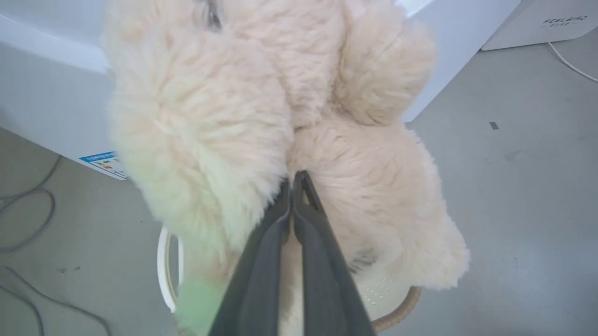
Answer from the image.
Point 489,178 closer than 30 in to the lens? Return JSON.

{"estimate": true}

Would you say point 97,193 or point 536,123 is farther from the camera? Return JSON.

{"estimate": "point 536,123"}

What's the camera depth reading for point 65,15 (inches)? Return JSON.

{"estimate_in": 6.9}

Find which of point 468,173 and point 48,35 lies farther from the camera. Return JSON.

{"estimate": "point 468,173"}

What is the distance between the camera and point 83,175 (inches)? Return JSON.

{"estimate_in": 18.3}

